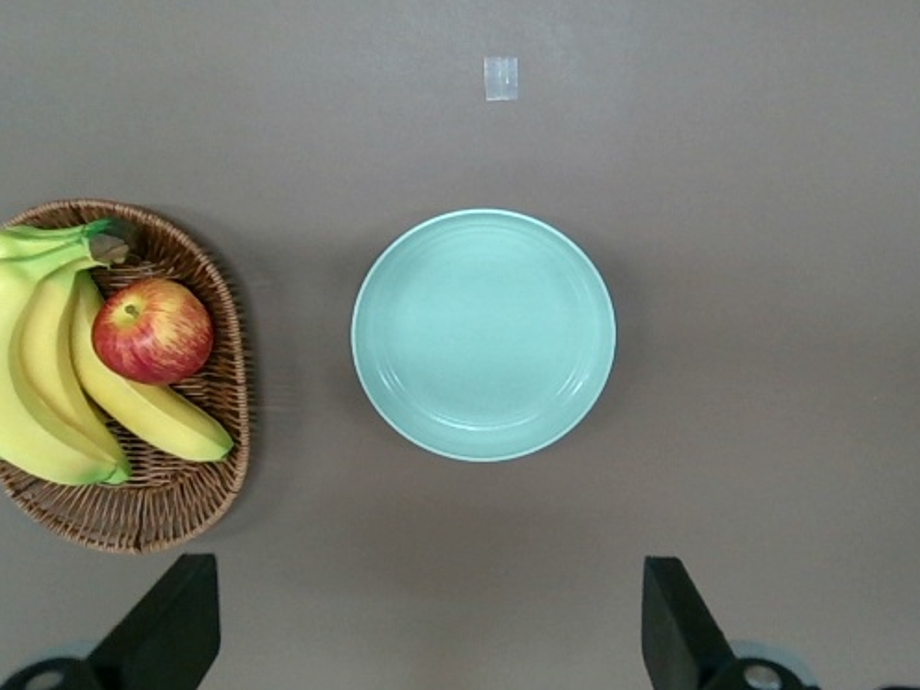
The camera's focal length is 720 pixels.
Query: How far is the mint-green plate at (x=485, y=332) from where the fingertips are?
[A] 39.9 centimetres
[B] 84.8 centimetres
Result: [A]
Query: Should the end effector go left or right so it's aligned with the red apple?
[A] left
[B] right
Result: [A]
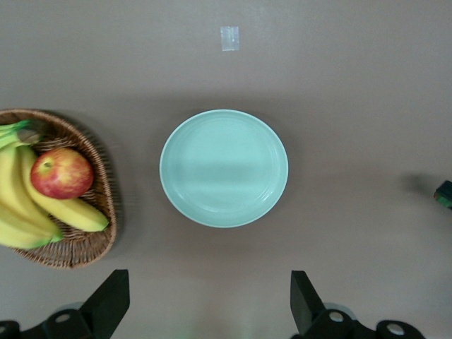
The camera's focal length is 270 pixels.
Query: How far is the red apple at (x=62, y=173) from where the fingertips are?
[A] 30.5 centimetres
[B] 13.7 centimetres
[C] 20.4 centimetres
[D] 9.1 centimetres
Result: [A]
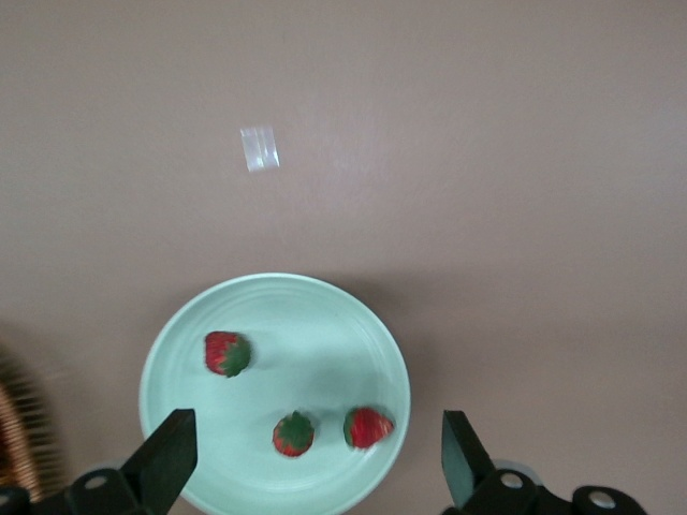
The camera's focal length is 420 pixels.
Query: How far is the plate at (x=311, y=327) from where the fingertips are?
[A] 8.2 centimetres
[B] 16.2 centimetres
Result: [B]
